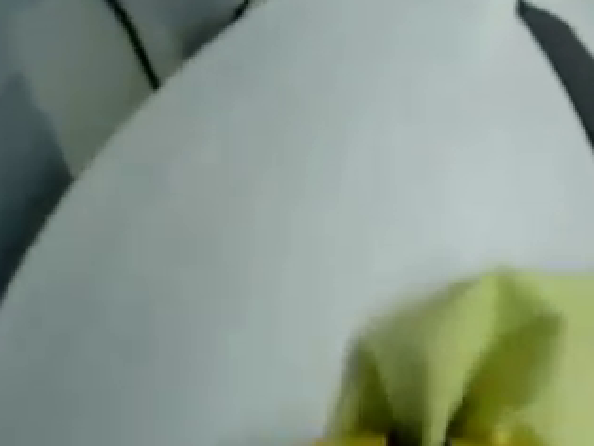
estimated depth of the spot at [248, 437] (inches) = 4
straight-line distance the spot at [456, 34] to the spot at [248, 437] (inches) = 11
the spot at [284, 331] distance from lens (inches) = 5
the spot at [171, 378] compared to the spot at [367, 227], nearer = spot at [171, 378]
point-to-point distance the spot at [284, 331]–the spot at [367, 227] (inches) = 2
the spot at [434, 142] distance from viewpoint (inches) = 7
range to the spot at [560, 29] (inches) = 13
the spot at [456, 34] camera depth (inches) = 10
